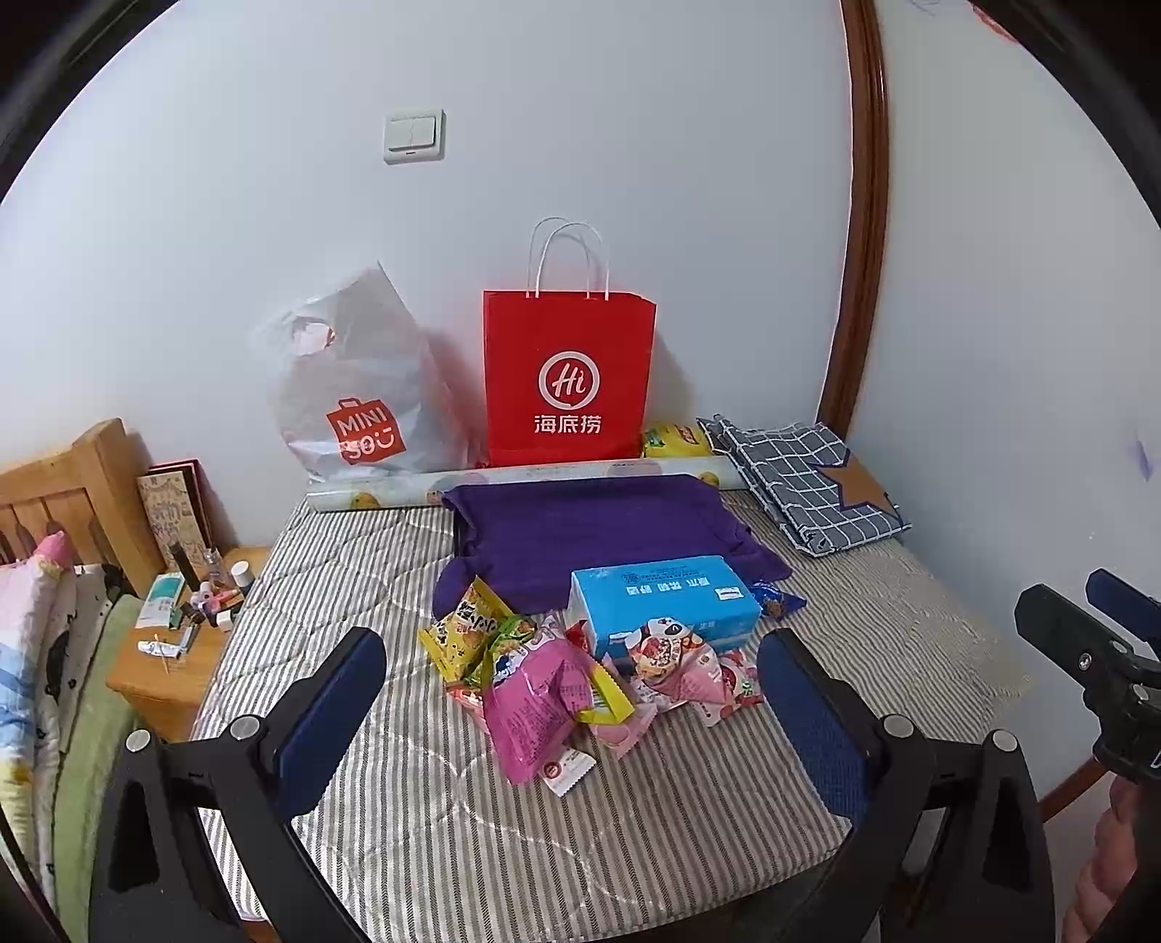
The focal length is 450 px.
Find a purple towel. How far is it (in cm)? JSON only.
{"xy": [522, 535], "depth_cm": 53.6}
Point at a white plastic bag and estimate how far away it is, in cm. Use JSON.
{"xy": [360, 400], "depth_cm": 51.0}
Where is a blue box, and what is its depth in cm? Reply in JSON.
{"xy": [703, 594], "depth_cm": 37.3}
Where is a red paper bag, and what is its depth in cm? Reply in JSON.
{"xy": [566, 358], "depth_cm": 58.3}
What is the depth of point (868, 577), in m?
0.49
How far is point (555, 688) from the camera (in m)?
0.27
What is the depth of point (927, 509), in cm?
59.5
